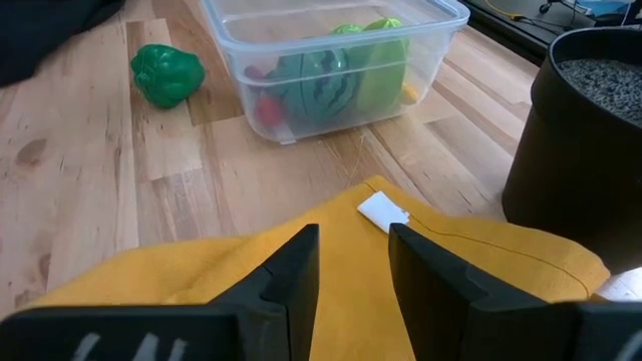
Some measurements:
The real-world width of the green toy pepper at pixel (168, 69) is close to 5 cm.
The image puts the yellow cloth at pixel (179, 272) at a depth of 15 cm.
The depth of the green toy pepper at pixel (168, 69) is 25 cm.
